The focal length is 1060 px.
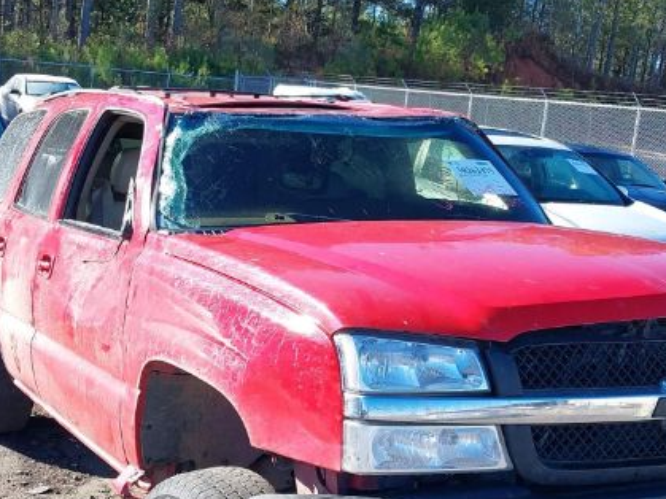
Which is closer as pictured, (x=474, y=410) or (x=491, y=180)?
(x=474, y=410)

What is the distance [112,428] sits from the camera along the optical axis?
3.90m

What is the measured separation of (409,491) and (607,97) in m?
60.1

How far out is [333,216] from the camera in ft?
13.4

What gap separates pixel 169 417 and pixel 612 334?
5.40 feet

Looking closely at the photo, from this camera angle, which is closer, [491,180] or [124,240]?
[124,240]

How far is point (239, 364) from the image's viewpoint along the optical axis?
3037mm

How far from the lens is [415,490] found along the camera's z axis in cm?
274

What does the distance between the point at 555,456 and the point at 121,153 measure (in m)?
2.44

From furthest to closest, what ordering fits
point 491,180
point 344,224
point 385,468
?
point 491,180 > point 344,224 > point 385,468

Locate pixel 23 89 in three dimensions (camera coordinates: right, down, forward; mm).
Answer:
(-7353, -3782, 25410)

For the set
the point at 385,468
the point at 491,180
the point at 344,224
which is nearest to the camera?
the point at 385,468

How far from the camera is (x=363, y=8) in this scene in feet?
212

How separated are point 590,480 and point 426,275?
726 millimetres

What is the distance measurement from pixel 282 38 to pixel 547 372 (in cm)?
5682

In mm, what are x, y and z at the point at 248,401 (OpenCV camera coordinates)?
(-237, 427, 2977)

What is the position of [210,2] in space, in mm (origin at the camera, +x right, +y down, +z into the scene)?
(-6941, -14003, 60884)

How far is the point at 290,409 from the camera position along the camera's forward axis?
2.84m

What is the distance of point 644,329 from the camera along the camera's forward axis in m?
2.98

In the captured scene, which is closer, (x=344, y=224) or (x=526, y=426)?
(x=526, y=426)

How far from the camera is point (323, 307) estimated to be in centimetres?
281

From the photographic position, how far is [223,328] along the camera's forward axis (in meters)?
3.15

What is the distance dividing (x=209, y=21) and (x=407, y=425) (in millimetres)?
58294
